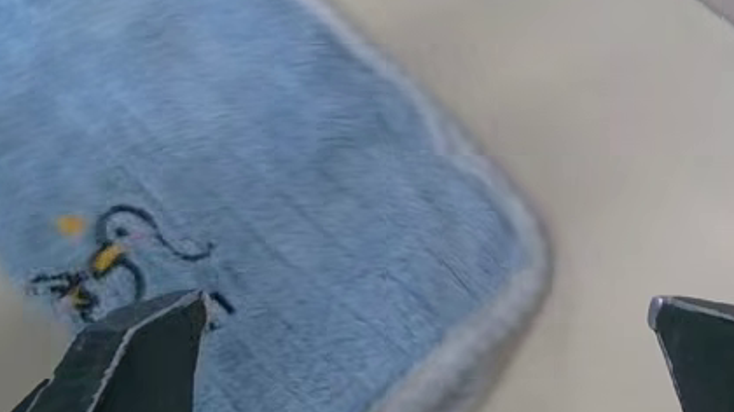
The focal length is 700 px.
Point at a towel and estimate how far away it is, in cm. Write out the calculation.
Location: (147, 117)
Edge pixels: (35, 299), (352, 33)
Apparent size = √((352 - 35)² + (299 - 33)²) = 414 px
Physical size ≈ 11.6 cm
Distance from the camera = focal length × physical size / apparent size = 700 × 11.6 / 414 = 19.6 cm
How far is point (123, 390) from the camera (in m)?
0.071
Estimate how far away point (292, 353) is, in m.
0.170
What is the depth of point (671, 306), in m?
0.099
